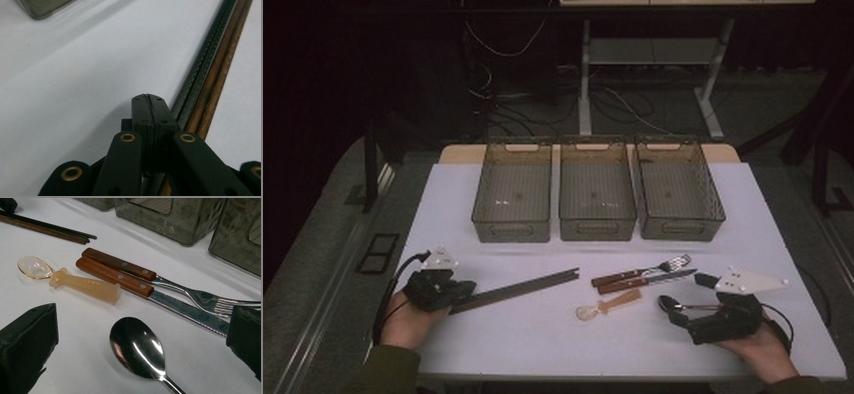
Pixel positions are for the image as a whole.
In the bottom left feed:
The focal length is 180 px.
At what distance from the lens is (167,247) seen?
0.232 m

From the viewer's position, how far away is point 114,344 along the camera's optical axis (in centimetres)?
12.9

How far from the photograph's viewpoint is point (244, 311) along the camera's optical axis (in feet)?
0.265

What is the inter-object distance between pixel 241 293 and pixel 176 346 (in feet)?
0.291

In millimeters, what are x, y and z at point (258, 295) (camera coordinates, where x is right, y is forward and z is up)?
(122, 172, 0)

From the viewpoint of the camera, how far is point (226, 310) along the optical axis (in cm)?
15.9

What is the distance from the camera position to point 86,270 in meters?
0.202

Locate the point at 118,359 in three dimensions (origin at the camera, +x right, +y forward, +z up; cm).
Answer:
(-0.9, 12.7, -4.5)

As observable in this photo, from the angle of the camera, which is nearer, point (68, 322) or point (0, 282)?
point (68, 322)

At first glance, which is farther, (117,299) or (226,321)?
(117,299)

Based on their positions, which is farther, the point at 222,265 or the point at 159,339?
the point at 222,265

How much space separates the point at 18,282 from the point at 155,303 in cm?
16.1

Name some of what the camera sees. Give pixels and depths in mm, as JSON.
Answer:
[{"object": "knife", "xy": [147, 290], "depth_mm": 174}, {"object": "small amber plastic spoon", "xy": [73, 280], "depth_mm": 186}, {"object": "metal spoon", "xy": [136, 346], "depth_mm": 130}]

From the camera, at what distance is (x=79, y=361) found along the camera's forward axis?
5.45 inches

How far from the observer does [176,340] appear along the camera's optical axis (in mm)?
147

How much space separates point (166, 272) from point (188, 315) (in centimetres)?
6.0

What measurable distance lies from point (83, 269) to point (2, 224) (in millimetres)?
224

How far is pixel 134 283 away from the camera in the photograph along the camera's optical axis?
18.0 cm
